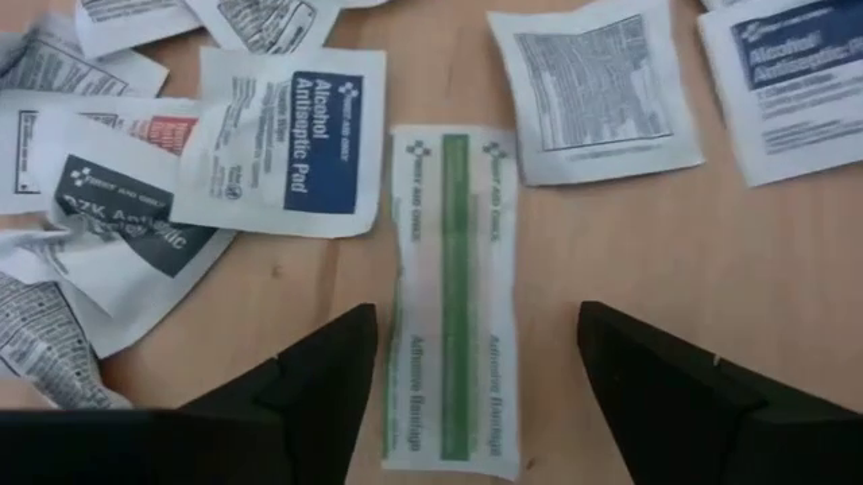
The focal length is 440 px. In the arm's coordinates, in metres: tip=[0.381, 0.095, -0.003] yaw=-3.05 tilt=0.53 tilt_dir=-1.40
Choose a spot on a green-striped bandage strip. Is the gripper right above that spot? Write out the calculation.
Green-striped bandage strip: pixel (452, 297)
Where the gripper would land: (476, 317)
Gap right in the picture ≈ -0.006 m
Gap up in the picture ≈ 0.006 m
Picture right, in the arm's axes = (cos(yaw), sin(yaw)) = (cos(-3.05), sin(-3.05)) = (-0.996, -0.091)
Picture up, in the arm's axes = (-sin(yaw), cos(yaw)) = (0.091, -0.996)
Move = gap right · picture right + gap up · picture up = -0.006 · (-0.996, -0.091) + 0.006 · (0.091, -0.996) = (0.007, -0.005) m
New position = tip + move = (0.381, 0.095) + (0.007, -0.005) = (0.388, 0.090) m
Length of the move = √(0.007² + (-0.005)²) = 0.009 m
Lined up (within 0.02 m)? 0.009 < 0.02, so yes
